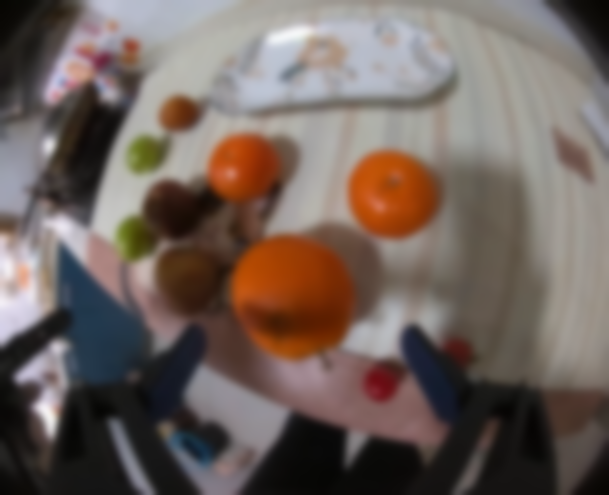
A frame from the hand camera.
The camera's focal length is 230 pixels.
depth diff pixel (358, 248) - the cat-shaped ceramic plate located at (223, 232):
-45 mm
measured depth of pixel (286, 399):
195 mm
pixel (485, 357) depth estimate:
138 mm
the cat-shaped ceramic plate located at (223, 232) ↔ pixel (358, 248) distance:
134 mm
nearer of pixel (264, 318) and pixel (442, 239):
pixel (264, 318)
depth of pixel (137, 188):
304 mm
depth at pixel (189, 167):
259 mm
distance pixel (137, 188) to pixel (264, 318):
342 mm
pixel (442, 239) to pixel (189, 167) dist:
290 mm
